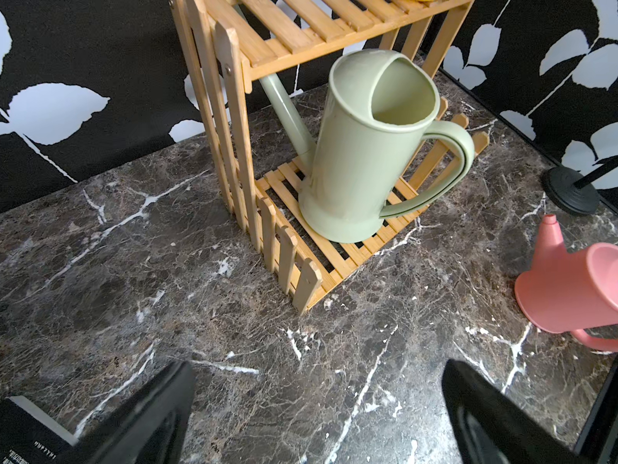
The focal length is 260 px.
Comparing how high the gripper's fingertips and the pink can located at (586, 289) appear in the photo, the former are lower.
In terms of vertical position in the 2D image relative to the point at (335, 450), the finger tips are further up.
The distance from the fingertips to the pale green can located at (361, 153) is 21.3 cm.
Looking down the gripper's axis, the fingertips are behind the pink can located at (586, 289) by 19.6 cm.
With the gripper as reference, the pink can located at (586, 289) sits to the right.
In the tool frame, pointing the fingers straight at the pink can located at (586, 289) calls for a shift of 34.3 cm right and 12.9 cm down.
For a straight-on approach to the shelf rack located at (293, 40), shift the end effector 1.6 cm left and 11.3 cm up.
